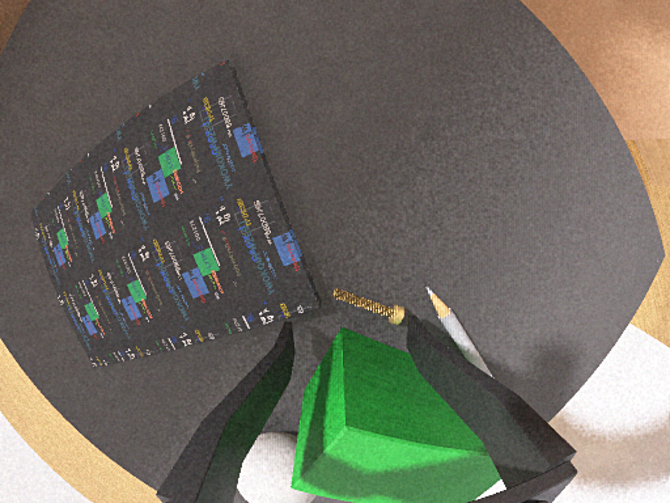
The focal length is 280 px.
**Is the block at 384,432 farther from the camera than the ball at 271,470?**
No

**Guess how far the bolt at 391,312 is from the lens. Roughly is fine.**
16 cm

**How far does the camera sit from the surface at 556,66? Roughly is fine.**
13 cm

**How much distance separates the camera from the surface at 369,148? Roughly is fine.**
14 cm

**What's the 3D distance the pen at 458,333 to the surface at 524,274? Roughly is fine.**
6 cm

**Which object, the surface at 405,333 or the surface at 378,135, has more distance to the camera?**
The surface at 405,333

